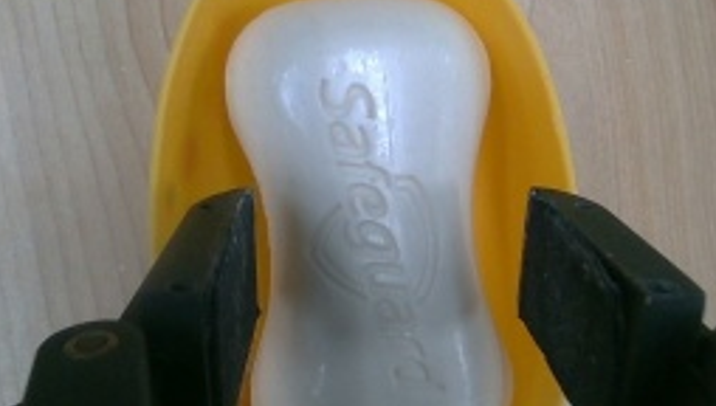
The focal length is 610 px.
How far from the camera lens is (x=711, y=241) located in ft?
0.558

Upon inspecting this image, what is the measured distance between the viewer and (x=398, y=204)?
93 millimetres

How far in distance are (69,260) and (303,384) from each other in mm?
97

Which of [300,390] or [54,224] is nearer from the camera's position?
[300,390]

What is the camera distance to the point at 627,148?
16.9 cm

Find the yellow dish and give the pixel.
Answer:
[534,94]

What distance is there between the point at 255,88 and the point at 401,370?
0.048 metres

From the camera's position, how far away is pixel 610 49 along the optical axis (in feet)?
0.554

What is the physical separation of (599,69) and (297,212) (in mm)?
112

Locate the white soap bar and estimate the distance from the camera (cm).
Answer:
(367,235), 9.4 cm

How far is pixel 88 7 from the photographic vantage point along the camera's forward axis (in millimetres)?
161

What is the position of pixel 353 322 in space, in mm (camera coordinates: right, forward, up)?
(-1, 94, -18)

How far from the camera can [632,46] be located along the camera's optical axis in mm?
169

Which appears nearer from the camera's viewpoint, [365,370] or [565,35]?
[365,370]

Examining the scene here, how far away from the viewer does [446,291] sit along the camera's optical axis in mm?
94

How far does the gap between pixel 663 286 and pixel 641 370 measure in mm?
10

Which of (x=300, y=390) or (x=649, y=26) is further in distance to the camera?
(x=649, y=26)

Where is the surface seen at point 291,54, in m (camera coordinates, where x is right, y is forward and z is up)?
(-0.010, 0.092, 0.022)

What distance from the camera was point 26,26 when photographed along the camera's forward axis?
0.160 metres
